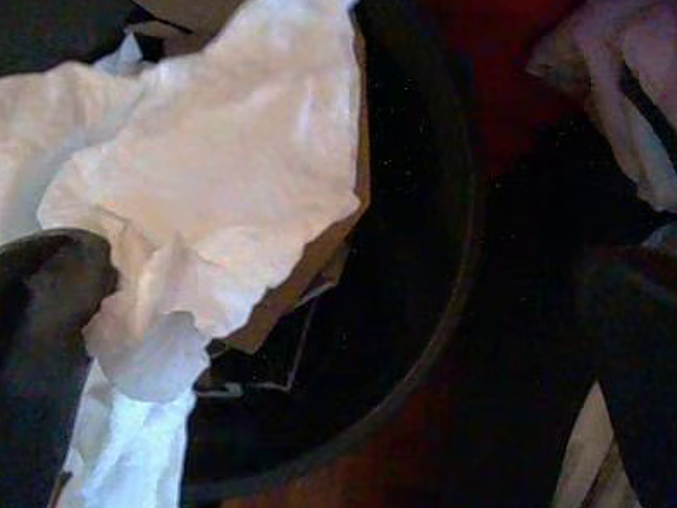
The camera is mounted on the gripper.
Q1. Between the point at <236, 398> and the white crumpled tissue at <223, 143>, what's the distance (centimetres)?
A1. 33.5 cm

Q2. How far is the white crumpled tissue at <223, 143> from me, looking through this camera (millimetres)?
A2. 107 mm

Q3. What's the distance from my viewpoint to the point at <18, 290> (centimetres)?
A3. 7.4 cm

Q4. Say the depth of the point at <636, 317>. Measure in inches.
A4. 3.4 in

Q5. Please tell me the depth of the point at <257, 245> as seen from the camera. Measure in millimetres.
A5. 104 mm

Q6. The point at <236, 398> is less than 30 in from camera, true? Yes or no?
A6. Yes

